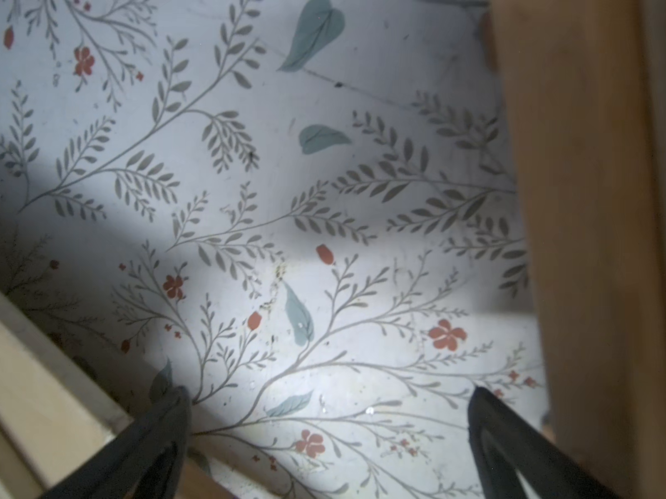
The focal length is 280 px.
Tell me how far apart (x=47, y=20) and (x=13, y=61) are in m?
0.032

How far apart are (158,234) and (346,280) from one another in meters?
0.104

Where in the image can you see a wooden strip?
[586,216]

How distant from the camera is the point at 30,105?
155mm

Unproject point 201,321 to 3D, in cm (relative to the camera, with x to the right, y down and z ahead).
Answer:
(-7.2, 3.7, 15.4)

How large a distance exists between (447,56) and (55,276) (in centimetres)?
23.9

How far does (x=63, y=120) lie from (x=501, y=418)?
23.6 cm

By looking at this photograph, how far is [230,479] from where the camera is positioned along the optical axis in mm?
168

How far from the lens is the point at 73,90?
0.148 m

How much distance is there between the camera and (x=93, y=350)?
174 millimetres

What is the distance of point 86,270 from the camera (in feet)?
0.540

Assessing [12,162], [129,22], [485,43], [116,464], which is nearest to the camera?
[116,464]

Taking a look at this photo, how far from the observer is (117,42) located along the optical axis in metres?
0.139

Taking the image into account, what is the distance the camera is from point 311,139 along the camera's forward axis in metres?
0.128

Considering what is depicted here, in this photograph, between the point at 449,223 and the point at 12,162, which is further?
the point at 12,162

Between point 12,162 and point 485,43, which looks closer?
point 485,43

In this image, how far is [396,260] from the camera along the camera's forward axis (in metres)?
0.128

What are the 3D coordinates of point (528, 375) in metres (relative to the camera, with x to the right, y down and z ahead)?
(0.086, 0.052, 0.124)
